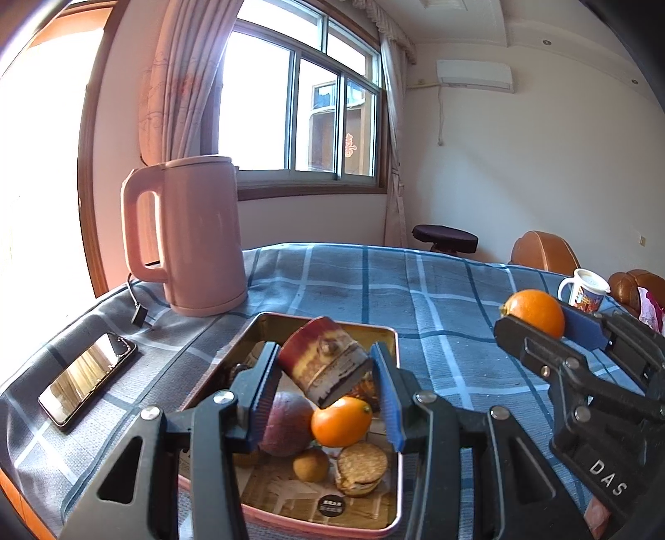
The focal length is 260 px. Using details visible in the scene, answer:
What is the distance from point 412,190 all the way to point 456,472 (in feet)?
8.941

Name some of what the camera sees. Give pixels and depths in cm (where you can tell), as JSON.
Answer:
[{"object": "metal tray", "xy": [374, 503]}, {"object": "round cookie", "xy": [360, 467], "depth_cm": 12.7}, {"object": "dark purple fruit", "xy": [286, 423], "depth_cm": 14.2}, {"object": "pink kettle", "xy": [188, 236], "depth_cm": 30.7}, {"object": "phone", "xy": [87, 380]}, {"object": "small brown fruit", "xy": [310, 464], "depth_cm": 13.5}]

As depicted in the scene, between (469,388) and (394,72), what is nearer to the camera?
(469,388)

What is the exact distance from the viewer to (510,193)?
5.940 ft

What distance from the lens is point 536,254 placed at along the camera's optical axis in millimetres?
1103

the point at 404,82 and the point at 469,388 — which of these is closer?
the point at 469,388

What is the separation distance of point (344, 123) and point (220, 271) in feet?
5.873

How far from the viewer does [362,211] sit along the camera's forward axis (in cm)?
206.9

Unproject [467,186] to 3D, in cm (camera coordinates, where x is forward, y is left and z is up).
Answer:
(206.0, -138.9, 95.4)

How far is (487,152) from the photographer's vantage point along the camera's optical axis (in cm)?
181.2

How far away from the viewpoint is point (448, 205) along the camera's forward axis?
2243 millimetres

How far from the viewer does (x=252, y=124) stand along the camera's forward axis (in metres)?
1.132

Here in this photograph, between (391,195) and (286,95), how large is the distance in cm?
142.0

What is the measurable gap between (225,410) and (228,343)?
232mm

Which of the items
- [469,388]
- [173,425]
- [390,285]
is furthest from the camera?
[390,285]

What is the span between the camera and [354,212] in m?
1.961

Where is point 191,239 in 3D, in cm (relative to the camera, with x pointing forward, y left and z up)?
(31.0, 18.2, 6.2)

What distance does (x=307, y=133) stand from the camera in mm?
1477
